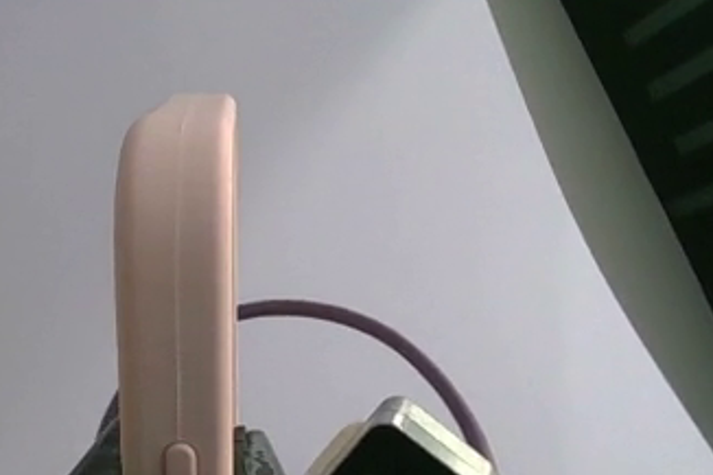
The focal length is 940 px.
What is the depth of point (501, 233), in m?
0.959
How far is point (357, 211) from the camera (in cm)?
93.3
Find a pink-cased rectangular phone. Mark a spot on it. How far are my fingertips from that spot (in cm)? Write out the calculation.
Where the fingertips would meet: pixel (189, 445), depth ≈ 14.8 cm
Pink-cased rectangular phone: pixel (176, 174), depth ≈ 9.9 cm
Forward = object depth − fingertip depth = 9.9 − 14.8 = -4.9 cm
Right of the fingertips ≈ 0.1 cm
Down from the fingertips ≈ -3.6 cm
Distance = √(forward² + right² + down²) = √((-4.9)² + 0.1² + (-3.6)²) = 6.1 cm
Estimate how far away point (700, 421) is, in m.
2.512
